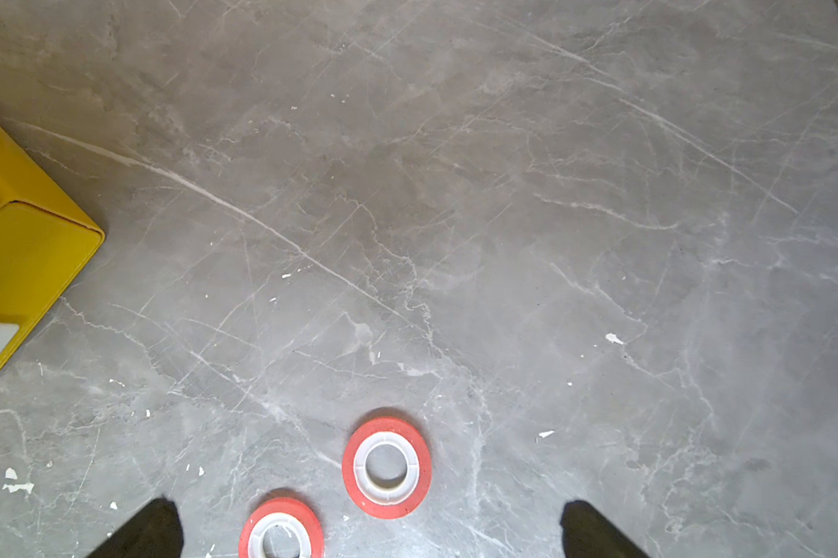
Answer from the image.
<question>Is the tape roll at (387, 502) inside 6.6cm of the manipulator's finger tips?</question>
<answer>No.</answer>
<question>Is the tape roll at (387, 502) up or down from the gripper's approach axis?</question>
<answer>Down.</answer>
